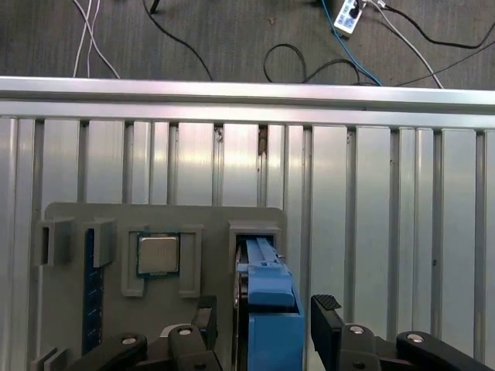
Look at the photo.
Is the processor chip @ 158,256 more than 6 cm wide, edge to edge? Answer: no
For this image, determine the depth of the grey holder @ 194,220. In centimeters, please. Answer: 26.3 cm from the camera.
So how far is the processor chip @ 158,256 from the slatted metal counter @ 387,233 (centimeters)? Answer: About 20.1 cm apart.
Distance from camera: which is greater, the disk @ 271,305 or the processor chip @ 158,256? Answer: That would be the processor chip.
